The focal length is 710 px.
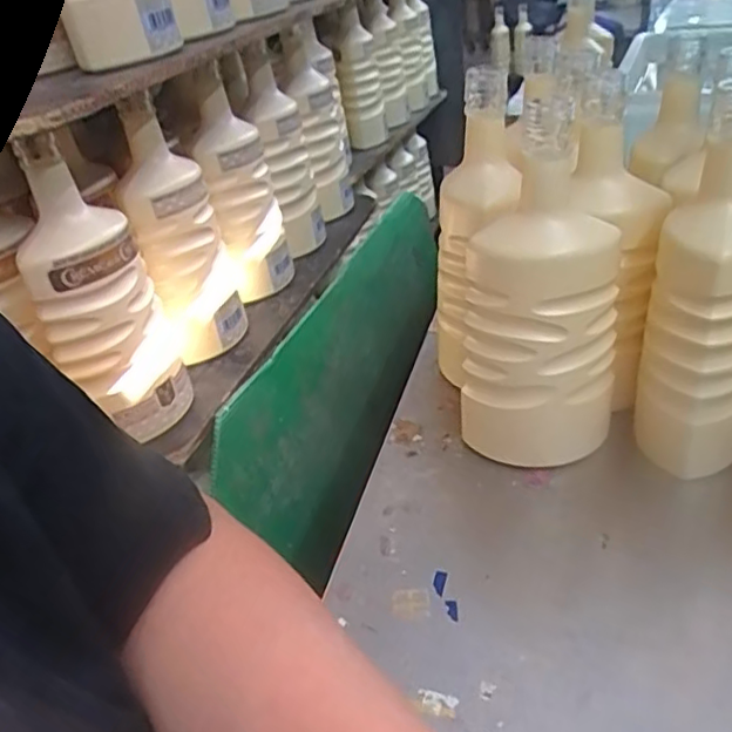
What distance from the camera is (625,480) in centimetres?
51.8

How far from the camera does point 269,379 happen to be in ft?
2.195

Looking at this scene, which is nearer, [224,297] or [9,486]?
[9,486]

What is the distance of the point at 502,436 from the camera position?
527 mm

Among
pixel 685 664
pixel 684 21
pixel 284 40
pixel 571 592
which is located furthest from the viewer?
pixel 684 21

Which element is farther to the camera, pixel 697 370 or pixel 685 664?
pixel 697 370

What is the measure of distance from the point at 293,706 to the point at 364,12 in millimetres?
1054

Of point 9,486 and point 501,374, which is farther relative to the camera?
point 501,374

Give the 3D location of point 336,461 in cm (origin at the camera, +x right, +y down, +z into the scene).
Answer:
(-3.1, 9.9, 72.9)

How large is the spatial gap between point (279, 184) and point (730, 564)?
1.869 ft

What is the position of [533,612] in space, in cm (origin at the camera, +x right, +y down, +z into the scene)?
(10.1, 14.9, 42.7)

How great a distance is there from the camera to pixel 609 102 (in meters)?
0.458

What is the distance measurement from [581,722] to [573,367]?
220mm

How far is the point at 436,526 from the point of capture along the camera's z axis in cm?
49.2

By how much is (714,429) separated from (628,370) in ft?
0.306

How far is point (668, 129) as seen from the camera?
1.887ft

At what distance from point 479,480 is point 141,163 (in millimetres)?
376

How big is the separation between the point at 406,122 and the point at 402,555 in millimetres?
869

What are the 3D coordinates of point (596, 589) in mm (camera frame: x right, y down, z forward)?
(143, 139, 439)

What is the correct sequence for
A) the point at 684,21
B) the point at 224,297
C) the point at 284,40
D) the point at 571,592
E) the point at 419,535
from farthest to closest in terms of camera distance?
the point at 684,21 → the point at 284,40 → the point at 224,297 → the point at 419,535 → the point at 571,592

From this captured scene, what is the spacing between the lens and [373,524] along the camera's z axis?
0.496 metres

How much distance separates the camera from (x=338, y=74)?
3.310ft

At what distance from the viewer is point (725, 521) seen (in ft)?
1.585
